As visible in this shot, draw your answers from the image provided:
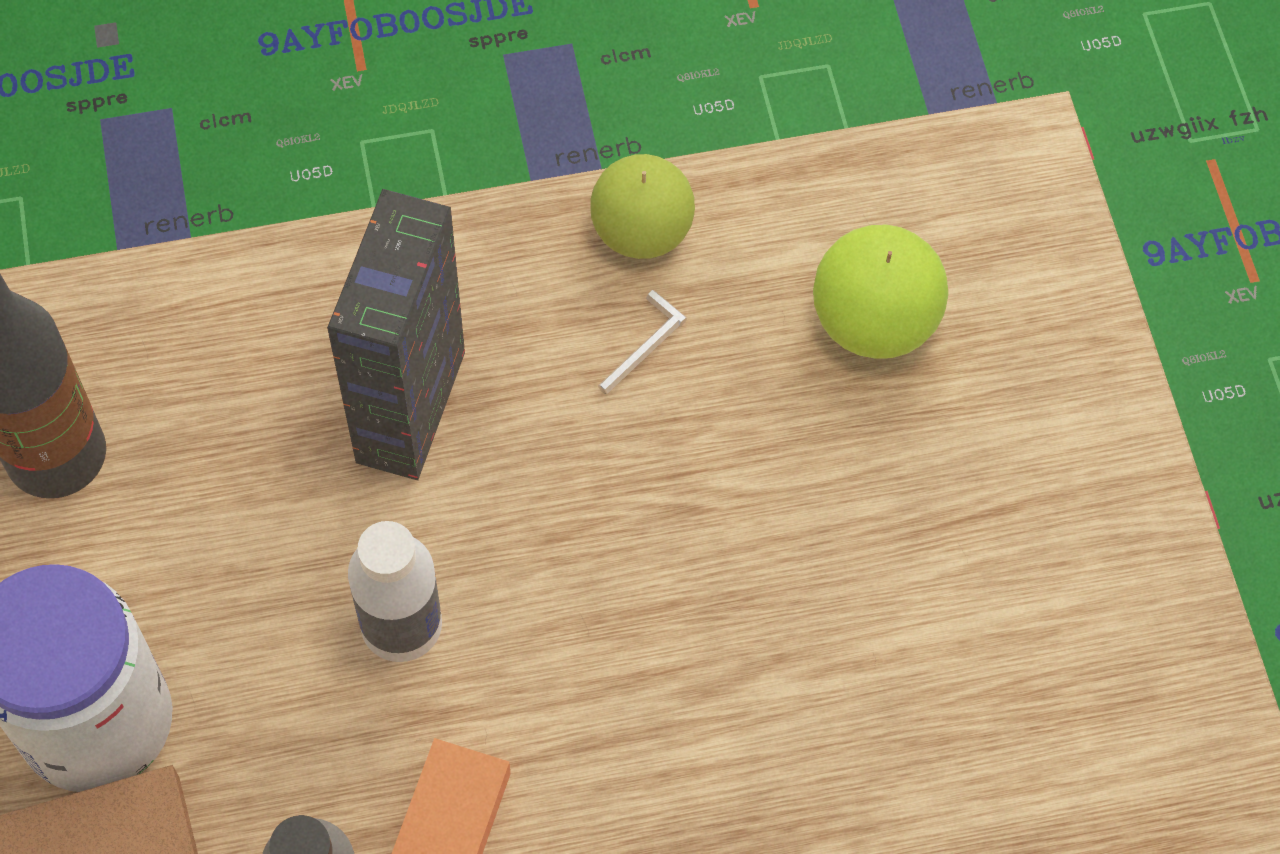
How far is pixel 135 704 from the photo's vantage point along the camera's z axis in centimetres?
121.3

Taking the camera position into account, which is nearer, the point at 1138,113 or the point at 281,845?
the point at 281,845

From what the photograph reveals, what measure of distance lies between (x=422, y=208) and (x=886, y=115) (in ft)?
3.50

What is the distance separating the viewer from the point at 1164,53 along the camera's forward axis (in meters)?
2.27

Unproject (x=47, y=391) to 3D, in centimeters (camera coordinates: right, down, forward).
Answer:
(-32.0, -1.9, 125.0)

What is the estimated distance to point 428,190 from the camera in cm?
218.4

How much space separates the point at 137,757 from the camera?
4.134 ft

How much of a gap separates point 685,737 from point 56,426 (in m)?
0.39

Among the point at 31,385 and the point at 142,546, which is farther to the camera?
the point at 142,546

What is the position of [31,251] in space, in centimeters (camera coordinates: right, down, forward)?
(-56.3, -16.3, 214.6)

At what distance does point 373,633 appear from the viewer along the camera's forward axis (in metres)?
1.28

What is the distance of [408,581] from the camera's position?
4.056 ft

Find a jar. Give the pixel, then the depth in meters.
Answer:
[78, 679], 1.165 meters

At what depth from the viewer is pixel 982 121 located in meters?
1.48

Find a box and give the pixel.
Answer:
(399, 333)

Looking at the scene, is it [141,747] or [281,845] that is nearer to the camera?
[281,845]

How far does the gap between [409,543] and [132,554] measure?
208 mm

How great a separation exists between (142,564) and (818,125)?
106.4cm

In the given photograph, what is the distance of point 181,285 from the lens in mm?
1418
